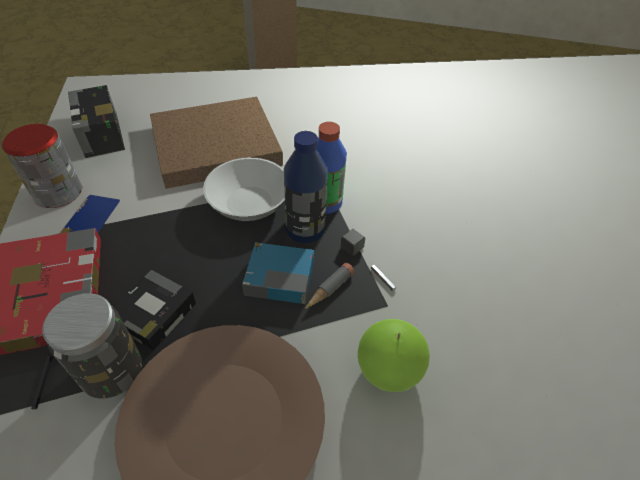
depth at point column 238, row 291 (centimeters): 63.9
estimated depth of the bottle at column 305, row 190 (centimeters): 62.0
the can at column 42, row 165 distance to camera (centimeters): 67.2
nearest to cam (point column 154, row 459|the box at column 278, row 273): point column 154, row 459
